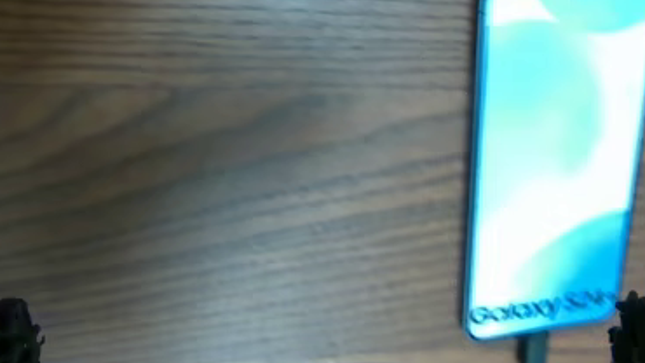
displacement to the phone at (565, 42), fingertip origin, gripper axes
(in centimeters) Round it. Spell it out. -> Right: ten centimetres, up: one centimetre, forward: fourteen centimetres.
